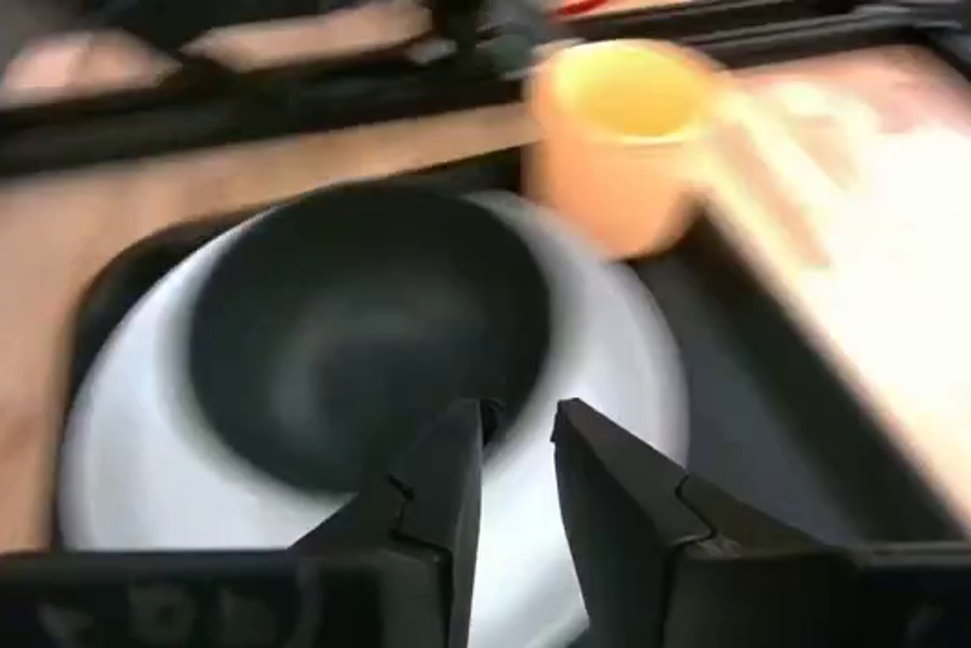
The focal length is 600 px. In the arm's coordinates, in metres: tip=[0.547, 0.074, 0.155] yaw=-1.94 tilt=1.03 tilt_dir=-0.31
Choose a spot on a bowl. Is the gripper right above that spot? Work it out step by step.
Bowl: pixel (365, 332)
Where the gripper would land: (531, 617)
Error right in the image ≈ -0.069 m
Error up in the image ≈ 0.113 m
Image right, in the arm's axes = (cos(yaw), sin(yaw)) = (cos(-1.94), sin(-1.94)) = (-0.361, -0.933)
Image up, in the arm's axes = (-sin(yaw), cos(yaw)) = (0.933, -0.361)
Move = error right * image right + error up * image up = -0.069 * (-0.361, -0.933) + 0.113 * (0.933, -0.361) = (0.130, 0.024) m
Goal = tip + move = (0.547, 0.074) + (0.130, 0.024) = (0.677, 0.098) m
Length of the move = sqrt(0.130^2 + 0.024^2) = 0.132 m
Lined up (within 0.02 m)? 0.132 >= 0.02, so no
